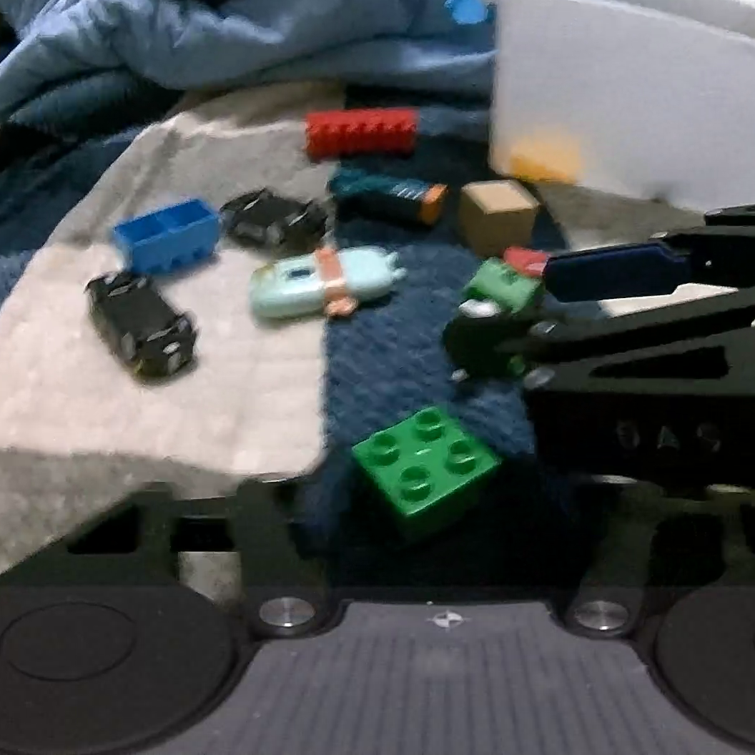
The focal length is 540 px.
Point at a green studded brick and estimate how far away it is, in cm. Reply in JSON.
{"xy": [425, 469], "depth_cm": 14.0}
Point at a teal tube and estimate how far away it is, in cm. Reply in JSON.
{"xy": [387, 192], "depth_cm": 27.0}
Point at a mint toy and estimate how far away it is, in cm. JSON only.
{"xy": [322, 284], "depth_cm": 21.3}
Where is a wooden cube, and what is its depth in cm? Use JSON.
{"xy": [497, 216], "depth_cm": 25.6}
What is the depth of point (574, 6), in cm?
24.8
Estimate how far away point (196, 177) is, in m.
0.29
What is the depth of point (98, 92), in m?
0.32
